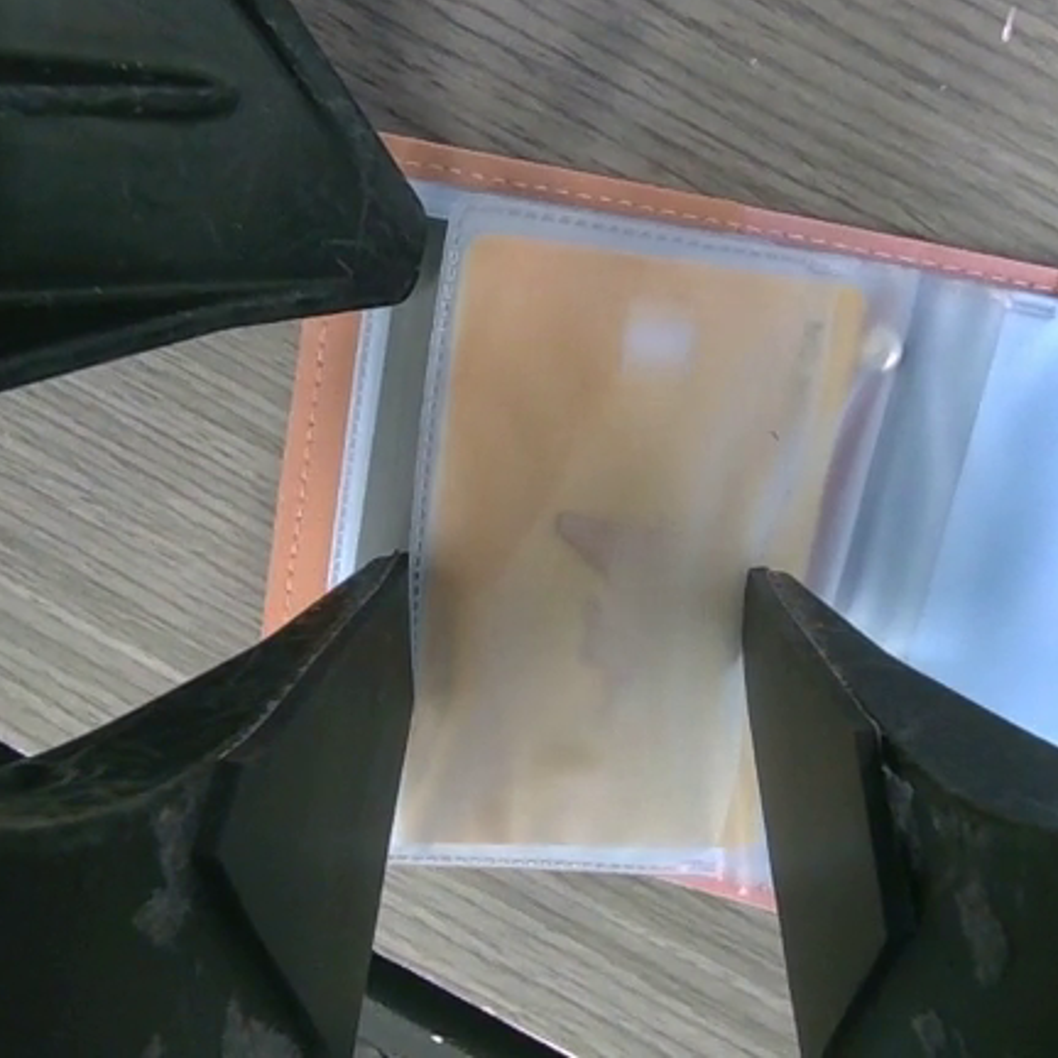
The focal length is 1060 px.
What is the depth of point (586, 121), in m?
0.146
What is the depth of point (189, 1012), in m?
0.067
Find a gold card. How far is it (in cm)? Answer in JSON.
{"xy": [650, 383], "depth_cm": 14.8}
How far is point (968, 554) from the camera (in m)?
0.151
